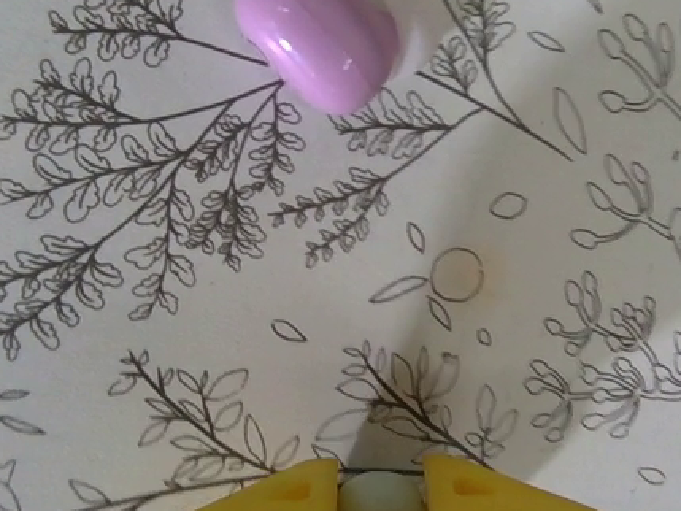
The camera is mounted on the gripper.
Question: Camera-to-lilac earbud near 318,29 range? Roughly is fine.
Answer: 7 cm

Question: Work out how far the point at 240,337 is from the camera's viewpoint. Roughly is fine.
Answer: 9 cm

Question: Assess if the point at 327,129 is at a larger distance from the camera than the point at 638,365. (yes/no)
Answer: No

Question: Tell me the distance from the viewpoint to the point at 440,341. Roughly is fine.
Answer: 10 cm

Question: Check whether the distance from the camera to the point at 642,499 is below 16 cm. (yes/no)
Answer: Yes

